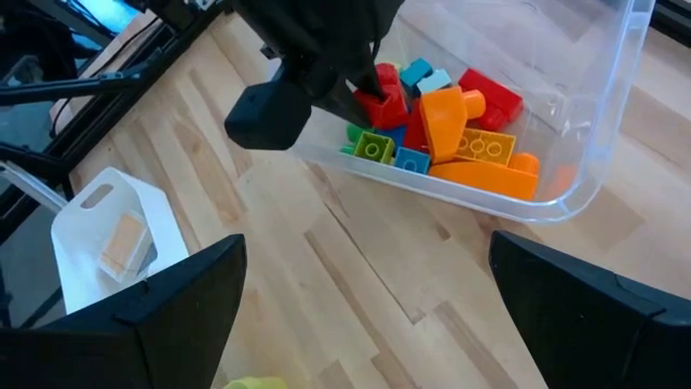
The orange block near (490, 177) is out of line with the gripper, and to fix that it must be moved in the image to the left.
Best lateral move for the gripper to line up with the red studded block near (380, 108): right.
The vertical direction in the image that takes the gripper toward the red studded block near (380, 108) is up.
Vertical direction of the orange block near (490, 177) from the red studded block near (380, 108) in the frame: down
